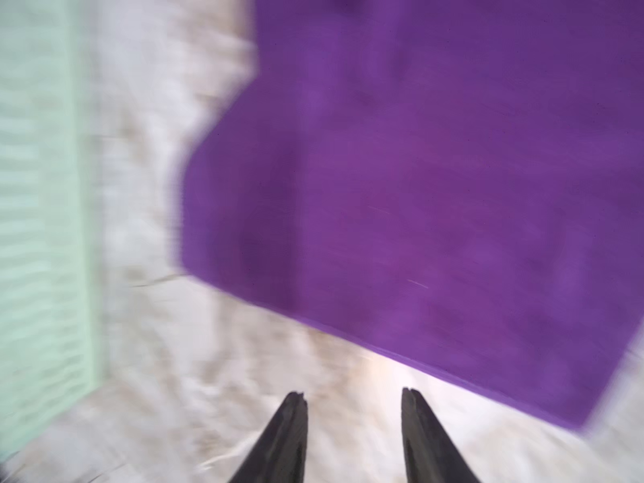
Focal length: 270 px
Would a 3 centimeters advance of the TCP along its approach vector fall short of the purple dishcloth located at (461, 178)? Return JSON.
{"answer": true}
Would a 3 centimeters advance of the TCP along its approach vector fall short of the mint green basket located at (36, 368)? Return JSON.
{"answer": true}
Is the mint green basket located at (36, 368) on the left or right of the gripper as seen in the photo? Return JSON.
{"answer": "left"}
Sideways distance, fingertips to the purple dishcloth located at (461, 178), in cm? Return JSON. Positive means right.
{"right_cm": 5.5}
